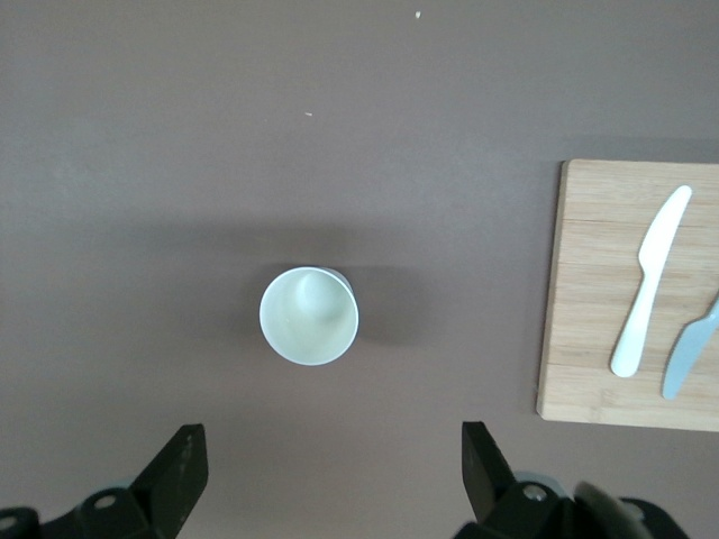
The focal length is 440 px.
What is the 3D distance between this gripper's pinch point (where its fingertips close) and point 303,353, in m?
0.193

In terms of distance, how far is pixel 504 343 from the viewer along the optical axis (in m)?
0.406

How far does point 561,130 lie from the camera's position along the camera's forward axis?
1.239 feet

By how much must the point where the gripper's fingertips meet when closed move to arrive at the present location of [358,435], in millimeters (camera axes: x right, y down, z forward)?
(8, 101, 261)

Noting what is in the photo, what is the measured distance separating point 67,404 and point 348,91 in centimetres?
41.4

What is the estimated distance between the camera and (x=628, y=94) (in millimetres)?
371

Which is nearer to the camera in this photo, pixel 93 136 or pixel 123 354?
pixel 93 136

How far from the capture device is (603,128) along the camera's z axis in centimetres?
37.6

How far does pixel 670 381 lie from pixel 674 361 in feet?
0.063

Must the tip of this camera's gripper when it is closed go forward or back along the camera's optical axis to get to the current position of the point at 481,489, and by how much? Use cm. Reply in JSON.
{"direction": "back", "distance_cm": 4.0}

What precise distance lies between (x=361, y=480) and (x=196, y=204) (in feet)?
1.022

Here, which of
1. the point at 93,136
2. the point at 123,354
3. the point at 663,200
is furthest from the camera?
the point at 123,354

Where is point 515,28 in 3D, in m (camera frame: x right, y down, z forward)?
(0.131, -0.208, 0.368)

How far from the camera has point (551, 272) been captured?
0.392 m

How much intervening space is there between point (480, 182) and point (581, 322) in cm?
15.5

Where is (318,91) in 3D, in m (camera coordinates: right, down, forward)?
(-0.039, -0.159, 0.384)

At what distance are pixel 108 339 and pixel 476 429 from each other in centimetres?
40.5

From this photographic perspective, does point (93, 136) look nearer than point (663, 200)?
No

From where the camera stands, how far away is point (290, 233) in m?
0.402

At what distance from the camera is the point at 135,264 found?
41.3 centimetres

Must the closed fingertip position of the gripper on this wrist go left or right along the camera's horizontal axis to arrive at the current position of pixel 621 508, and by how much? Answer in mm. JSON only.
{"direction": "right", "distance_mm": 69}

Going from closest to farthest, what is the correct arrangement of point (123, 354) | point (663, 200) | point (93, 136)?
point (663, 200), point (93, 136), point (123, 354)

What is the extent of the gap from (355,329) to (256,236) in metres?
0.142

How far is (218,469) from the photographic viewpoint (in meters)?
0.437

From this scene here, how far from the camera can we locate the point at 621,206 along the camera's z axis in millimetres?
371

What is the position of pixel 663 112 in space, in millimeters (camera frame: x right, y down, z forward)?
(260, -137, 371)

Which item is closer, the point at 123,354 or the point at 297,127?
the point at 297,127
